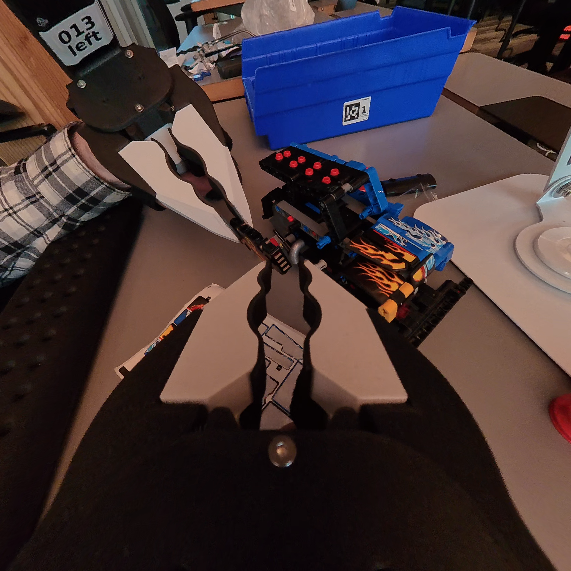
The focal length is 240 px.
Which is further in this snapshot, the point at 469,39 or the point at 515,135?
the point at 469,39

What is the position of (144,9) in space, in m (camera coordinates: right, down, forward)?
(-2.342, -4.573, 3.967)

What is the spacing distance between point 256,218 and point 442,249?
194 mm

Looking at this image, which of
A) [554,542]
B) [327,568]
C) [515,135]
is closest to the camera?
[327,568]

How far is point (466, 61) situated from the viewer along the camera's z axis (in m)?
0.508

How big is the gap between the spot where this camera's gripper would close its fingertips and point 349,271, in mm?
41

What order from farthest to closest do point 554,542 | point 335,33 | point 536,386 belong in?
point 335,33 → point 536,386 → point 554,542

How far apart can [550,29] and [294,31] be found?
2.480 meters

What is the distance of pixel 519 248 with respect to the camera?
204mm

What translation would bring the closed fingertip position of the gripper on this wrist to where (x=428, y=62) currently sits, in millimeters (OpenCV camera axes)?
(190, -281, 166)

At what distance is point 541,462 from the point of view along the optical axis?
13.0 cm

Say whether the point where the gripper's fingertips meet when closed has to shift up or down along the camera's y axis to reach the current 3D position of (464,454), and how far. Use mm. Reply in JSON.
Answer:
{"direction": "down", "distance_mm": 52}

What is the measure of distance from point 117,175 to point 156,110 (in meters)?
0.057

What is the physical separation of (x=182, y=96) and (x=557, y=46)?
3.006 m

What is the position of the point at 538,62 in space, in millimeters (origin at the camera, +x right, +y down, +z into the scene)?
(1875, -1653, 1774)

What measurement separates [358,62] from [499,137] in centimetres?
21.4

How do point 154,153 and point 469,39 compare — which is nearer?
point 154,153

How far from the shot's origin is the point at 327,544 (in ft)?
0.126

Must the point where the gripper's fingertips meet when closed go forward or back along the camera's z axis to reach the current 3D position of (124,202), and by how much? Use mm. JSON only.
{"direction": "forward", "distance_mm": 156}

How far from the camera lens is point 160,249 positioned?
273 mm

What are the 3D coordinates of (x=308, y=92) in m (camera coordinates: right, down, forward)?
(0.030, -0.257, 0.320)

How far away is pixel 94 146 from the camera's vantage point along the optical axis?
6.62 inches

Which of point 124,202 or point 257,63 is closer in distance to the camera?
point 124,202

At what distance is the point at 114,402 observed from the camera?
0.203ft

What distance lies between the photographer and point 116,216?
29.1 cm

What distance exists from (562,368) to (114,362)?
0.321 meters

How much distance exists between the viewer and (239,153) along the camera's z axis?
389 mm
